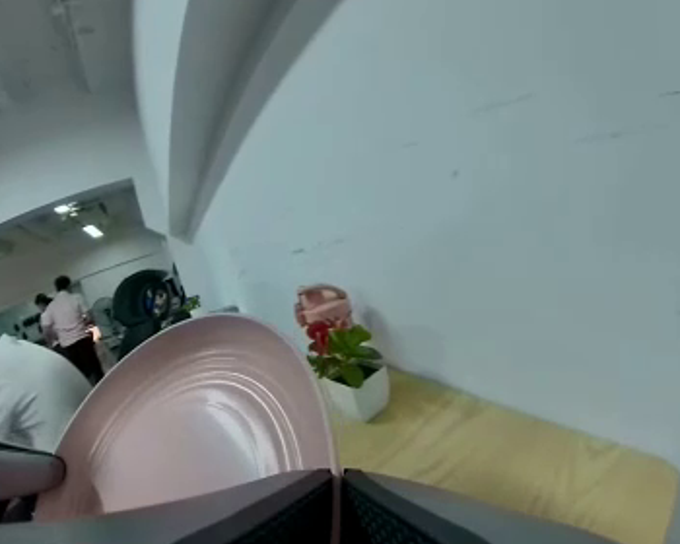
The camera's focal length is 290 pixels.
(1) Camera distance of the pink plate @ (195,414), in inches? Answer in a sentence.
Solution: The camera sees the pink plate @ (195,414) at a depth of 6.4 inches.
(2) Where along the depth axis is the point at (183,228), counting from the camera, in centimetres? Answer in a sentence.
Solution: The distance from the camera to the point at (183,228) is 236.1 centimetres.
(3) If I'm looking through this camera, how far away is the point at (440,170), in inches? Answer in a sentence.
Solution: Seen from the camera, the point at (440,170) lies at a depth of 13.0 inches.
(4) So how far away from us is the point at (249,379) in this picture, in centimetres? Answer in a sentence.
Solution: The estimated depth of the point at (249,379) from the camera is 15.2 centimetres.
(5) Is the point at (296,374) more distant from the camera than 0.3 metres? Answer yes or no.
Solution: No.
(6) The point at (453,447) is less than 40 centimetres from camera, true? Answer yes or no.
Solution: Yes.
